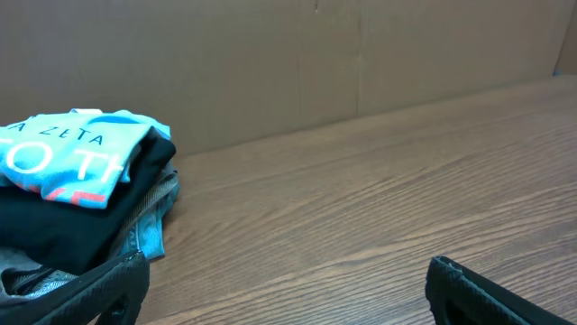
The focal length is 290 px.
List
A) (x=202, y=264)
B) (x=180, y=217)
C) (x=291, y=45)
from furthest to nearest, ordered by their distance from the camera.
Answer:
(x=291, y=45), (x=180, y=217), (x=202, y=264)

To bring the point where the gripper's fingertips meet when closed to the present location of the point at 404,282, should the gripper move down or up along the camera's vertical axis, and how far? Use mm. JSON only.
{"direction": "down", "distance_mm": 84}

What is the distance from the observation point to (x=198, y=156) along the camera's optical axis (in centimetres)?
59.4

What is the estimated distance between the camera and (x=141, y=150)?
345 millimetres

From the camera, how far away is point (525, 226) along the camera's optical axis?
0.340 metres

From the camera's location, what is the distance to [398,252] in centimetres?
32.4

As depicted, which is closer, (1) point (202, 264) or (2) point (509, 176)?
(1) point (202, 264)

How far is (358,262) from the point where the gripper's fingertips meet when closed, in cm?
24.7

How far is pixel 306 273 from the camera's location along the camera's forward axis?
0.311 meters

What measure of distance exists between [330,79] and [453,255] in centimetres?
43.6

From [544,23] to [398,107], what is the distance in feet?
1.503

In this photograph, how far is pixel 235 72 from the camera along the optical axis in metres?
0.561

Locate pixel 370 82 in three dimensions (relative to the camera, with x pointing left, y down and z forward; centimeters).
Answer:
(-18.4, -18.5, 67.0)

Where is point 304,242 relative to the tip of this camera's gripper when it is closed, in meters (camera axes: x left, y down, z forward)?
(-0.018, 0.061, 0.257)

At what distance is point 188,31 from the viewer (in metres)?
0.502

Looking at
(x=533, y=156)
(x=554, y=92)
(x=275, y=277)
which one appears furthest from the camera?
(x=554, y=92)

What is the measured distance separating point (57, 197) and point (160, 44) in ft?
1.053

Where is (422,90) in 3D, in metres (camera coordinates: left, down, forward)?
(-0.332, -0.182, 0.731)

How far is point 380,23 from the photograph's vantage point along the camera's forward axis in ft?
2.016

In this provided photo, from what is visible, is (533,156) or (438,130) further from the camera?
(438,130)

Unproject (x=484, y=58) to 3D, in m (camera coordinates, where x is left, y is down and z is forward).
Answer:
(-0.504, -0.272, 0.750)

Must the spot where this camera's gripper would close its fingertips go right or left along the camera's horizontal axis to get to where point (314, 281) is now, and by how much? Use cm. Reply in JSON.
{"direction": "right", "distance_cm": 2.6}

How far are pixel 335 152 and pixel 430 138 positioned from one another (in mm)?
188

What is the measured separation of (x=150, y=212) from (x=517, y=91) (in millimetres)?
903

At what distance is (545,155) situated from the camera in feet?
1.546

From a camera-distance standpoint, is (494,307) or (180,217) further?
(180,217)

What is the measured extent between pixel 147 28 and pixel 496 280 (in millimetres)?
586
